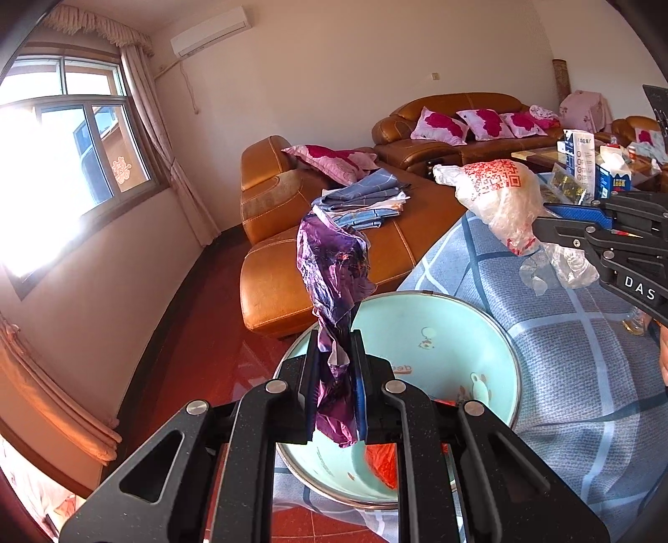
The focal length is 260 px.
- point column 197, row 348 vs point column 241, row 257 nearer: Point column 197, row 348
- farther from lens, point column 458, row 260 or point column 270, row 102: Point column 270, row 102
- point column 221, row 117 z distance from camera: 2.0 metres
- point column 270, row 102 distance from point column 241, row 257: 1.6 metres
